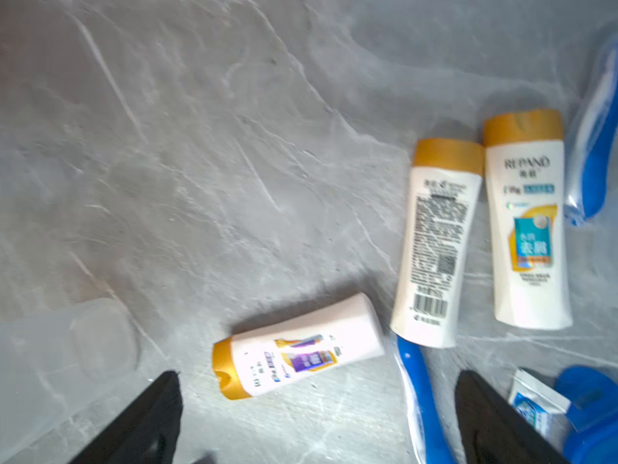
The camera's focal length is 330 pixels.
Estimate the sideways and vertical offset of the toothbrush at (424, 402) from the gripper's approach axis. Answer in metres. Go 0.067 metres to the right and 0.114 metres down.
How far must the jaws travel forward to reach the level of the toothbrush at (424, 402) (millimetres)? Estimated 73 millimetres.
